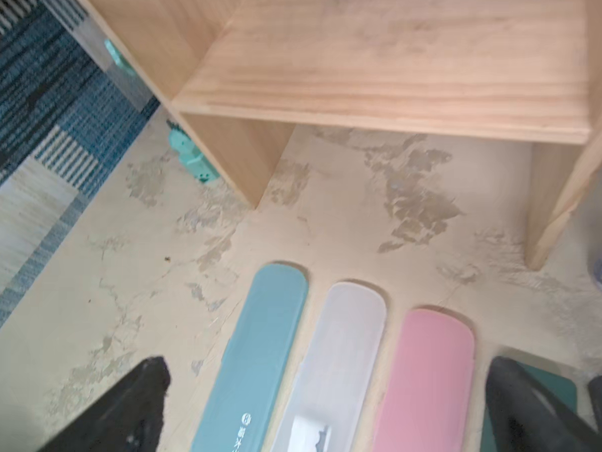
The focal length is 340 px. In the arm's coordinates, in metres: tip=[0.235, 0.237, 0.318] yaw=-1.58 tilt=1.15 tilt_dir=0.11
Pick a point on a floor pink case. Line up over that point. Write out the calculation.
Floor pink case: pixel (420, 428)
Spot straight below the gripper: (408, 450)
Gap right in the picture ≈ 0.014 m
Gap up in the picture ≈ 0.017 m
Picture right, in the arm's axes = (cos(yaw), sin(yaw)) = (cos(-1.58), sin(-1.58)) = (-0.009, -1.000)
Picture up, in the arm's axes = (-sin(yaw), cos(yaw)) = (1.000, -0.009)
Move = gap right · picture right + gap up · picture up = 0.014 · (-0.009, -1.000) + 0.017 · (1.000, -0.009) = (0.017, -0.014) m
Goal = tip + move = (0.235, 0.237) + (0.017, -0.014) = (0.252, 0.223) m
Length of the move = √(0.017² + (-0.014)²) = 0.022 m
Lined up before the move (within 0.02 m)? 0.022 ≥ 0.02, so no
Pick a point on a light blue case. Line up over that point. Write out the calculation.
Light blue case: pixel (226, 445)
Spot straight below the gripper: (408, 450)
Gap right in the picture ≈ -0.194 m
Gap up in the picture ≈ 0.004 m
Picture right, in the arm's axes = (cos(yaw), sin(yaw)) = (cos(-1.58), sin(-1.58)) = (-0.009, -1.000)
Picture up, in the arm's axes = (-sin(yaw), cos(yaw)) = (1.000, -0.009)
Move = gap right · picture right + gap up · picture up = -0.194 · (-0.009, -1.000) + 0.004 · (1.000, -0.009) = (0.006, 0.194) m
Goal = tip + move = (0.235, 0.237) + (0.006, 0.194) = (0.241, 0.431) m
Length of the move = √(0.006² + 0.194²) = 0.194 m
Lined up before the move (within 0.02 m)? 0.194 ≥ 0.02, so no
